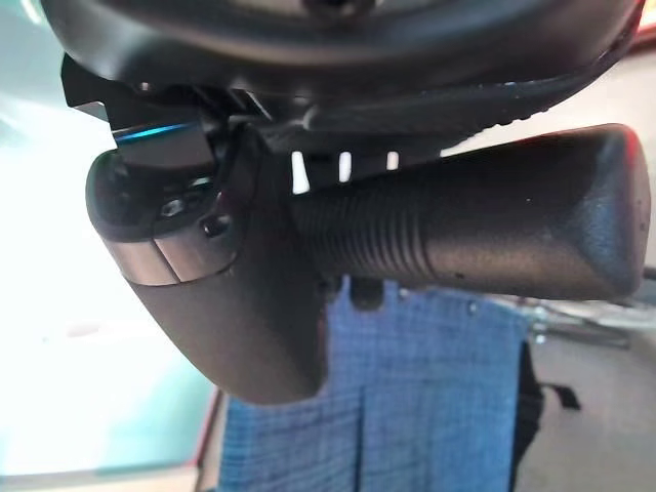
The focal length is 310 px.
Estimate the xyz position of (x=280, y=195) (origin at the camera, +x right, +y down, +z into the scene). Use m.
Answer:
(-0.010, -0.013, 0.068)

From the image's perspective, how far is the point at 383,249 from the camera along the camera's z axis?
6.7cm

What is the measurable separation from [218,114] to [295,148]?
2.5 cm

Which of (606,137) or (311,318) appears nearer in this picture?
(606,137)

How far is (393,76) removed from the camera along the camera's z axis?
0.046 m

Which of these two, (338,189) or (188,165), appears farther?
(338,189)

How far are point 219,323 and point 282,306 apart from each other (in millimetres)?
13

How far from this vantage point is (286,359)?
7.6 centimetres

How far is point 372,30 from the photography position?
0.041 metres

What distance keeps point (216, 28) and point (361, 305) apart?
0.454ft

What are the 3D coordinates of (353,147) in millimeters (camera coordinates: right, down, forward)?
(6, -27, 77)

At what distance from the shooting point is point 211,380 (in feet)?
0.261

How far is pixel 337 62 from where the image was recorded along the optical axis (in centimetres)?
4.3

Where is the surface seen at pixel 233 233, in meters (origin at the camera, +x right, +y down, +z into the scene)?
(-0.017, -0.004, 0.055)

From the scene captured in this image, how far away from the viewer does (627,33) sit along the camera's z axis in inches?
1.85

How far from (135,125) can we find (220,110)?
0.014 metres

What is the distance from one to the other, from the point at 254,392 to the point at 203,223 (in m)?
0.051

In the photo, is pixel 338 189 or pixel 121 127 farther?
pixel 338 189

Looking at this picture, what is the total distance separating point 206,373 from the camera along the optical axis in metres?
0.077

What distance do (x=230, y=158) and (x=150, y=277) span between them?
26 millimetres

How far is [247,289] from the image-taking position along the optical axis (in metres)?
0.061
